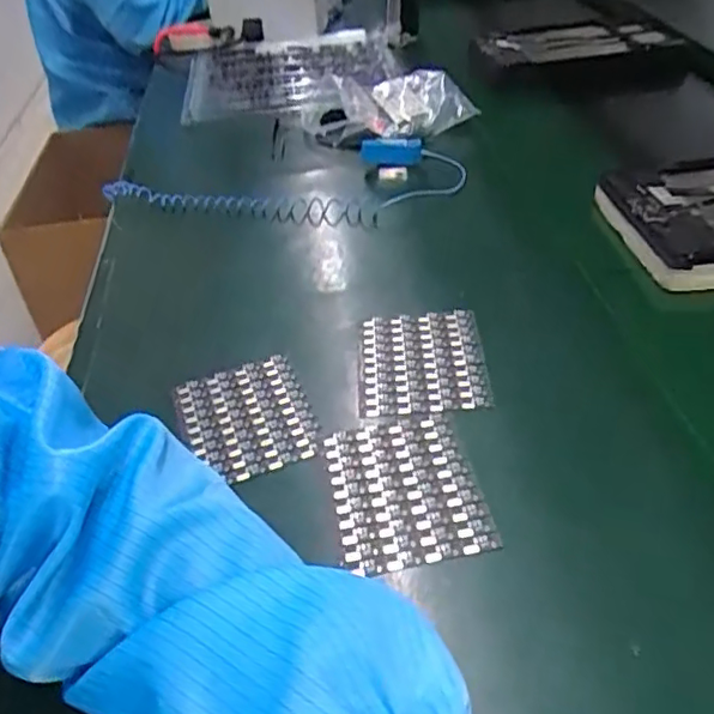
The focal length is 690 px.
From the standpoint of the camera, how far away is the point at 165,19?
1.122 meters

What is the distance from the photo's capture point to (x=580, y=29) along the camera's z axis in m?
0.920

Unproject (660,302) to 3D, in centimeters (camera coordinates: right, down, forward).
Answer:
(22.7, -4.1, 51.2)

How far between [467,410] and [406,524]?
0.089 metres

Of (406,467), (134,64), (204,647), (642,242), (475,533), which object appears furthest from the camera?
(134,64)

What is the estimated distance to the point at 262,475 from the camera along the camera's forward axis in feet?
1.311

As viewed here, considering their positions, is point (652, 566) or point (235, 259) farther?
point (235, 259)

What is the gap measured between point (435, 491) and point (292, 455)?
0.289 feet

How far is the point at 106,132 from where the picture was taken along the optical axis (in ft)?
4.179

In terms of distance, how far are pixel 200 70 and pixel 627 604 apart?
2.717ft

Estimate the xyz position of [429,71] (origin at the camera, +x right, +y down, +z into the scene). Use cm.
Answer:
(8.0, -31.4, 75.4)

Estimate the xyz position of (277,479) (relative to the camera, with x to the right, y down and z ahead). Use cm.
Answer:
(-4.6, 7.1, 39.6)

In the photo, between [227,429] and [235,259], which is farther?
[235,259]

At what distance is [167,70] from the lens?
971 millimetres

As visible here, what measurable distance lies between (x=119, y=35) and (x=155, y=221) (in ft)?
2.175

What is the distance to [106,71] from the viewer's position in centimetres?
121.1

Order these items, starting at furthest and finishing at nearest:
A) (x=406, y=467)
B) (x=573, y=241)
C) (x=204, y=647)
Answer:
1. (x=573, y=241)
2. (x=406, y=467)
3. (x=204, y=647)

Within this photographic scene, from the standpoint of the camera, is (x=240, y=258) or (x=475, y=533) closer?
(x=475, y=533)

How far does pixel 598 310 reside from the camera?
1.770 ft

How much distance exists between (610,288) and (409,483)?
0.851ft

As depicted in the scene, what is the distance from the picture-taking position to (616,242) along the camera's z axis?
0.538m

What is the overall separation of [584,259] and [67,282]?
77.0 cm

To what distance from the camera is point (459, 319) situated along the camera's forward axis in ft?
1.566
